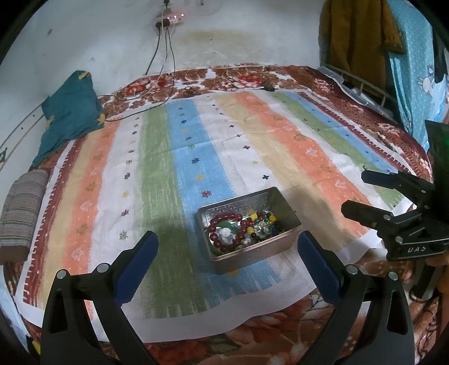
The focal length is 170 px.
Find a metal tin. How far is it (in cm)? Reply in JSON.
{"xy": [270, 199], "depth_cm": 30.7}
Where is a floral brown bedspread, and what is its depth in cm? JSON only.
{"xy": [289, 326], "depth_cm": 15.2}
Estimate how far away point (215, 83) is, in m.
0.83
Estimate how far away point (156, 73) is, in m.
0.83
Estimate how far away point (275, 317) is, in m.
0.17
